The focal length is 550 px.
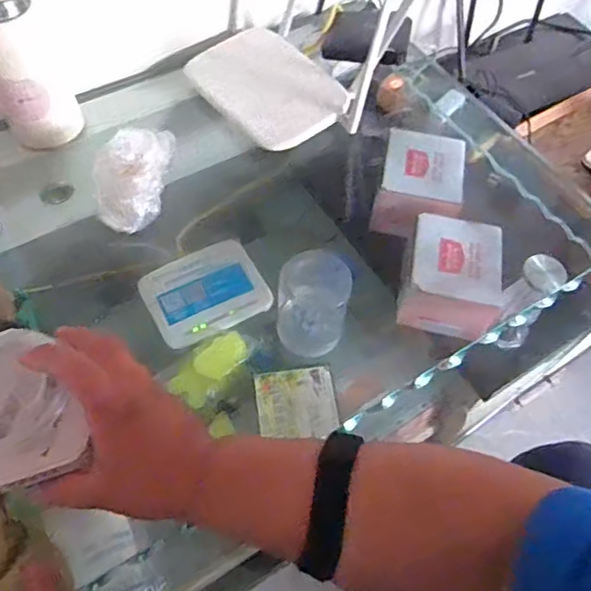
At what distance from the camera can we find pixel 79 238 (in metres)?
0.89

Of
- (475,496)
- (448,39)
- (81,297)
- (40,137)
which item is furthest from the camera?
(448,39)

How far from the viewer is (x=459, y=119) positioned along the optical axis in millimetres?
852

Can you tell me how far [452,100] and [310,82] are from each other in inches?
9.65

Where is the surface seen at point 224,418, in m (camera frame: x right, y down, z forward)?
(-0.084, 0.147, 0.661)

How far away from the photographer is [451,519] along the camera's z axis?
1.073ft

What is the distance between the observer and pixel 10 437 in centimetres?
37.9

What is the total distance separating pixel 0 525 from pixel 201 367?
0.954 ft

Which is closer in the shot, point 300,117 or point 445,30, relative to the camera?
point 300,117

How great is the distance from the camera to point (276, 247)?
2.758ft

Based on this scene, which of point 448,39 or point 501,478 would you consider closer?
point 501,478

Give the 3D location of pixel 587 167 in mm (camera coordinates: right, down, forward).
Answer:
(471, -208, 895)

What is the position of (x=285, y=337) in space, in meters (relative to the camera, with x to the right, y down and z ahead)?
(-0.013, 0.054, 0.716)

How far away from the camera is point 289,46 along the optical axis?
0.72 m

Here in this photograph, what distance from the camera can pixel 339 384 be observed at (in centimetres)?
75.9

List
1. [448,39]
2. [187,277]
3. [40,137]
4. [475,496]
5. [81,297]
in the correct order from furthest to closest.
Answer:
[448,39], [81,297], [187,277], [40,137], [475,496]

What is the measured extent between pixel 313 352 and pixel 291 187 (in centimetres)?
25.6

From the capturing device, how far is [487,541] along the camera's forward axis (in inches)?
12.40

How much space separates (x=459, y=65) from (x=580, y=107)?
23.9cm

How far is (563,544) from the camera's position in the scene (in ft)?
0.90

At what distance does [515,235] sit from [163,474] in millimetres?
661

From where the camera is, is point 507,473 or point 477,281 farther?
point 477,281

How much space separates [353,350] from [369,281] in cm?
9.7
